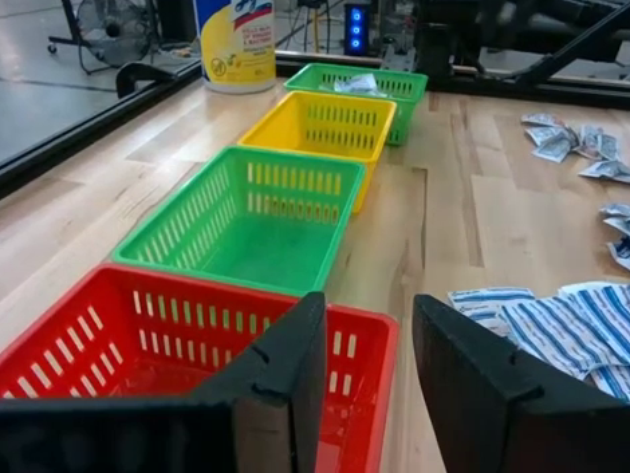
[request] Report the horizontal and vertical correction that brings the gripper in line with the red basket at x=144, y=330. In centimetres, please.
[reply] 12.0 cm left, then 8.0 cm down
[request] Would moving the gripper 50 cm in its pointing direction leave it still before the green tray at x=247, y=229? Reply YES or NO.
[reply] NO
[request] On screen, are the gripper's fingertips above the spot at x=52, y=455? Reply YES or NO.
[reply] YES
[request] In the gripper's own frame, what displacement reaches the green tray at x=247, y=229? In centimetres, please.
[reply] 8.5 cm left, then 6.6 cm down, then 25.4 cm forward
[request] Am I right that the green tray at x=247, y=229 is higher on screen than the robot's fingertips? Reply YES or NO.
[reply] YES
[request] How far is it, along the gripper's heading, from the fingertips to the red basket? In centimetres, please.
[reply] 11.9 cm
